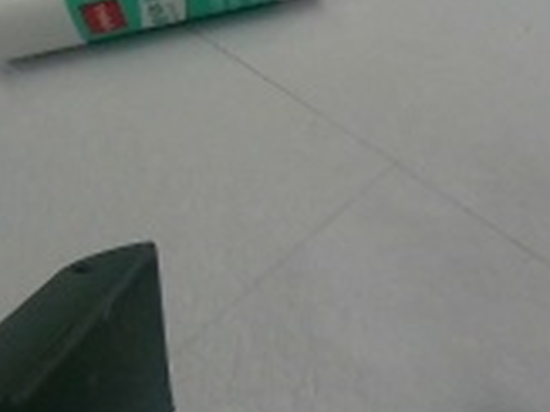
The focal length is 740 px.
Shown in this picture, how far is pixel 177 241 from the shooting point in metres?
0.177

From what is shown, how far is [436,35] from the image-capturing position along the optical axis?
0.675ft

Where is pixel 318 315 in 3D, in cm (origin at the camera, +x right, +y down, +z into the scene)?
(1.0, 2.4, 15.7)

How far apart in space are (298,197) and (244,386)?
0.049m

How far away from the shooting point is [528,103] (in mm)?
184

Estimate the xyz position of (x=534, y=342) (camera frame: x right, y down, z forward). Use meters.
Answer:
(0.053, 0.028, 0.144)

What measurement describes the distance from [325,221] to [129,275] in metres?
0.088

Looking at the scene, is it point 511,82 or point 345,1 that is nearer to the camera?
point 511,82

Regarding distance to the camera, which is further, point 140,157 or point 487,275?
point 140,157

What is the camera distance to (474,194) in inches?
6.67

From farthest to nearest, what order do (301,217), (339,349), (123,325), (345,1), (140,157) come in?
(345,1) → (140,157) → (301,217) → (339,349) → (123,325)

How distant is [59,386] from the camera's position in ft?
0.236

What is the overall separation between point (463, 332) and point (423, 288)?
1.4 centimetres

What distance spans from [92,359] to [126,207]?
11.0cm

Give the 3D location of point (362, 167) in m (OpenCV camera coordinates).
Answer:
(0.022, -0.009, 0.181)

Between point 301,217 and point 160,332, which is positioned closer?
point 160,332

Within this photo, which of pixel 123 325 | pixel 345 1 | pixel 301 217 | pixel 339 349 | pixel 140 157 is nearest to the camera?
pixel 123 325

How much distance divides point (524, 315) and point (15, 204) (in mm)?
127

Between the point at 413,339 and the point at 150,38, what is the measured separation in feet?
0.410

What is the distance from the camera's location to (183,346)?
6.26 inches

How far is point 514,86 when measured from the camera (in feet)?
0.618

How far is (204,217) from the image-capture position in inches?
7.08

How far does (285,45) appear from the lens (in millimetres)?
213
